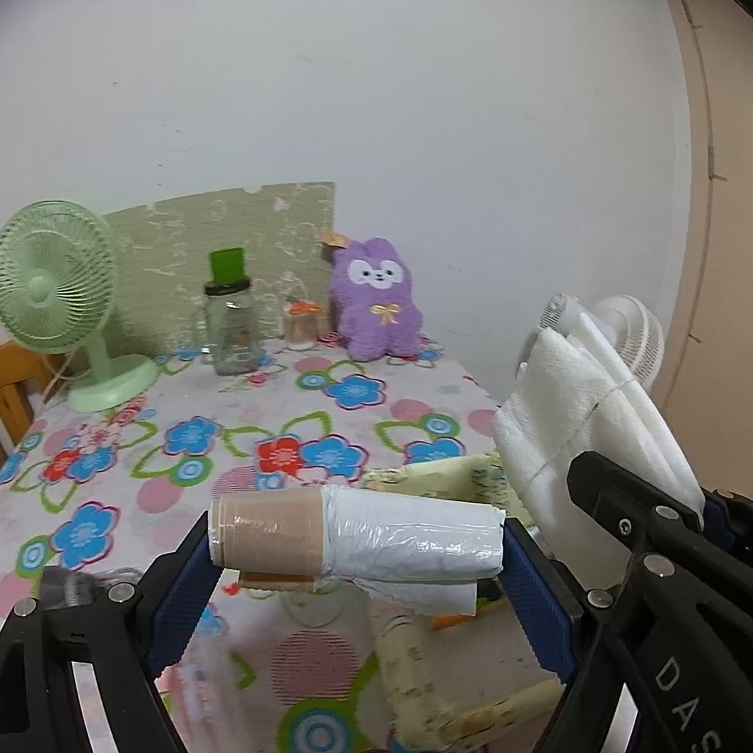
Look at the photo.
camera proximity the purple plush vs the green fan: the green fan
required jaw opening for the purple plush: 11.7 centimetres
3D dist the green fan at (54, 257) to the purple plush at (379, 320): 47.3 centimetres
